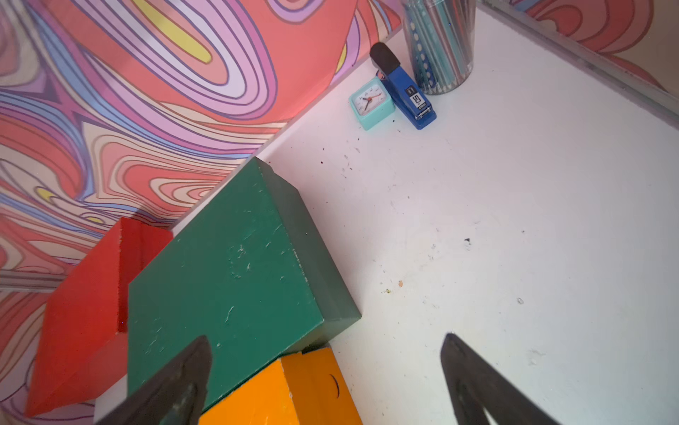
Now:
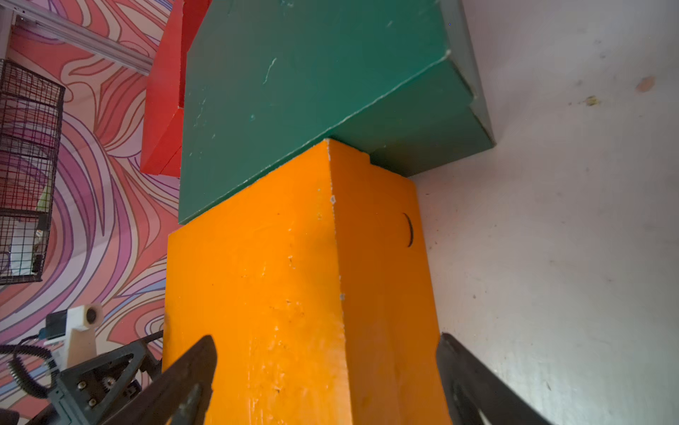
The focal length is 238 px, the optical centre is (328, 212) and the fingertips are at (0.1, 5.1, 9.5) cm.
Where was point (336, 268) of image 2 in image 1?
out of view
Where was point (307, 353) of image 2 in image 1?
out of view
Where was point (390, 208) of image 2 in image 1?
[321, 376]
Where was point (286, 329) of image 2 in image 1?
out of view
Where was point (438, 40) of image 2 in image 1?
[318, 314]
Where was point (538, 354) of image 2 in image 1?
out of view
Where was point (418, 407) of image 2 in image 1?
out of view
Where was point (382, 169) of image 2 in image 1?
[310, 352]
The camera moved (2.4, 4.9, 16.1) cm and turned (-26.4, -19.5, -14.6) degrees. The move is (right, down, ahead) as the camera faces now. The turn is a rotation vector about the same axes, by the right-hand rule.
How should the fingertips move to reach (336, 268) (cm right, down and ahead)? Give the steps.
In image 1: out of view, so can't triangulate
Depth ≈ 12.3 cm
Right of the camera ≈ 0.4 cm
Down from the camera ≈ 2.7 cm
From the fingertips = (right, down, depth) - fingertips = (0.4, 2.7, 12.3) - (0.1, 5.1, 9.5) = (0.3, -2.4, 2.8) cm
Would closing now pinch that exact spot? no
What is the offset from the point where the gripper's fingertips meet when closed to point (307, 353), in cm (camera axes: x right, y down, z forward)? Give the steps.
In image 1: out of view, so can't triangulate
Depth ≈ 13.0 cm
Right of the camera ≈ -1.2 cm
Down from the camera ≈ 7.2 cm
From the fingertips = (right, down, depth) - fingertips = (-1.2, 7.2, 13.0) - (0.1, 5.1, 9.5) = (-1.3, 2.1, 3.5) cm
Would closing now pinch that exact spot? no
